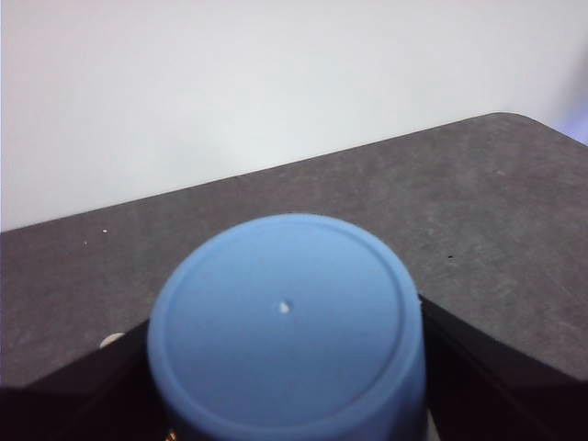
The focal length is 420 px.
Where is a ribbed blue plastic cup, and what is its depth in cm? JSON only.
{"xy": [287, 326], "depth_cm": 8.6}
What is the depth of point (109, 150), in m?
0.549
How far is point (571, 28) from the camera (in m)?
0.730
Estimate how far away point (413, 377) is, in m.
0.082
